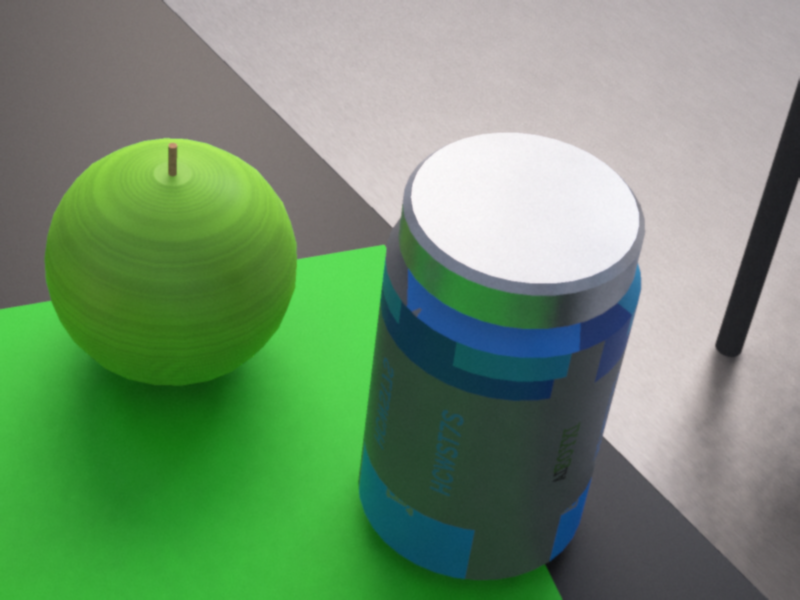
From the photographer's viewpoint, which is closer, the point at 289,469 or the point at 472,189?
the point at 472,189

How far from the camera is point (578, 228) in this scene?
1.351ft

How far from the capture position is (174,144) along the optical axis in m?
0.47

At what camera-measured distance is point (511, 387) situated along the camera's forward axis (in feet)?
1.36

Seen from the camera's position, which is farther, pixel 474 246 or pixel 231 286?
pixel 231 286

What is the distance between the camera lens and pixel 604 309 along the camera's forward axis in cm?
41.0

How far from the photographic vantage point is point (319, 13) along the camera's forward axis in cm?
210.0

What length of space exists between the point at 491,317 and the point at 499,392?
0.074ft

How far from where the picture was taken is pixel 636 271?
16.95 inches

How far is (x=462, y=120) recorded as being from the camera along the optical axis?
1.97 meters

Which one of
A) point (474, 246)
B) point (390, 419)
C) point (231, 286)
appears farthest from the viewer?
point (231, 286)

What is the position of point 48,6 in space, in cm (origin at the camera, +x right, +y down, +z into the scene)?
(-13.3, -11.1, 65.0)

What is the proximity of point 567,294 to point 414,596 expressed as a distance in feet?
0.37

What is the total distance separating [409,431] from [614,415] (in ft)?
4.07

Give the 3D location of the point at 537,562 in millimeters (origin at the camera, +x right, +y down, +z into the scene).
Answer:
(38, 72, 470)

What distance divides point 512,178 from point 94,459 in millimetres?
154

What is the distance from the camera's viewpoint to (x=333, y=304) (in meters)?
0.55
